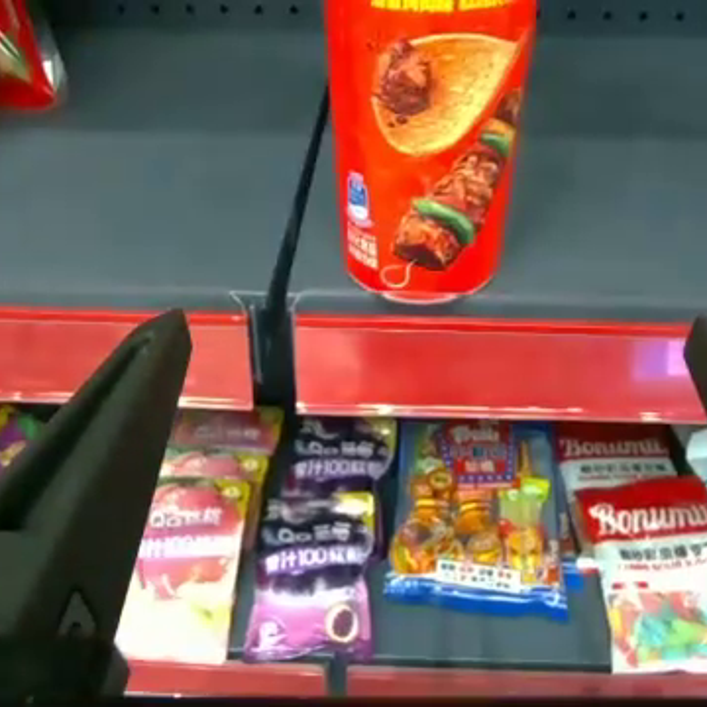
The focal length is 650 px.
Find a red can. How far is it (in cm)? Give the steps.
Position in the image: (435, 138)
Edge pixels: (334, 152), (515, 152)
Size in pixels = 515 - 334 = 181 px
Actual size ≈ 6.2 cm
Depth = focal length * actual size / size in pixels = 650 * 6.2 / 181 = 22.3 cm
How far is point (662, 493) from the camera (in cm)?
61.1
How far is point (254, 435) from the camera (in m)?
0.680
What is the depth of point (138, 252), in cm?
27.5
